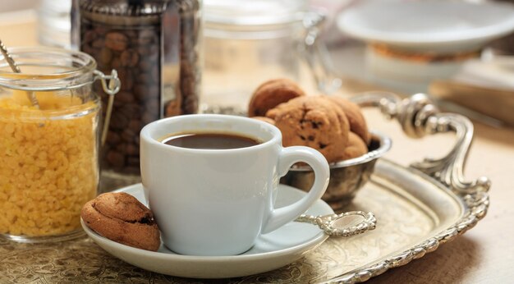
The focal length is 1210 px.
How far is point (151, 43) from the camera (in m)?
0.747
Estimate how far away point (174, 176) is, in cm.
62.2
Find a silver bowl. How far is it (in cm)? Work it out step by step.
Pixel: (342, 174)
Opposite edges: (282, 183), (390, 148)
Span in pixels = √((390 - 282)² + (183 - 148)²) = 114 px
Physical span ≈ 6.7 cm
Distance = focal length · physical span / span in pixels = 1210 · 6.7 / 114 = 71.1 cm
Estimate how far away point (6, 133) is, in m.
0.657
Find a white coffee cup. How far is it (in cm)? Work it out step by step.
Pixel: (221, 183)
Opposite edges: (144, 185), (328, 181)
Span in pixels = √((328 - 144)² + (185 - 181)²) = 184 px
Physical span ≈ 9.6 cm
Distance = focal length · physical span / span in pixels = 1210 · 9.6 / 184 = 63.1 cm
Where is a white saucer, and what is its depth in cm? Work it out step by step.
Pixel: (228, 265)
Opposite edges: (103, 248), (324, 235)
Span in pixels = √((324 - 103)² + (248 - 235)²) = 221 px
Physical span ≈ 11.4 cm
Distance = focal length · physical span / span in pixels = 1210 · 11.4 / 221 = 62.4 cm
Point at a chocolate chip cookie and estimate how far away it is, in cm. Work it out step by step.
Pixel: (313, 125)
Opposite edges: (272, 108), (347, 141)
Span in pixels = √((347 - 272)² + (141 - 108)²) = 82 px
Physical span ≈ 4.8 cm
Distance = focal length · physical span / span in pixels = 1210 · 4.8 / 82 = 70.8 cm
